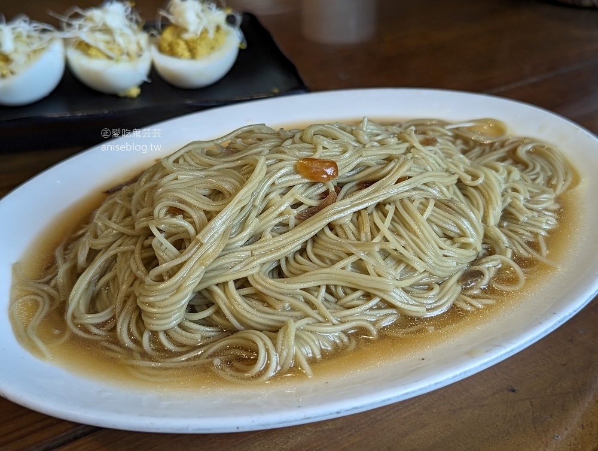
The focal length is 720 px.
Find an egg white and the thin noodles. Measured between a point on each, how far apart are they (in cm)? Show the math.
Egg white: pixel (197, 66), depth ≈ 39.9 cm
Thin noodles: pixel (299, 244), depth ≈ 27.2 cm
Difference across the image ≈ 11.1 cm
Depth difference = 39.9 - 27.2 = 12.7 cm
Straight-line distance = √(difference across the image² + depth difference²) = √(11.1² + 12.7²) = 16.9 cm
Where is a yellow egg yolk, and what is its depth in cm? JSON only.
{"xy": [190, 44], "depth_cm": 40.7}
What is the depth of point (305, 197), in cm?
27.7
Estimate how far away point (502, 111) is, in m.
0.35
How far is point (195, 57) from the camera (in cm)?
40.5
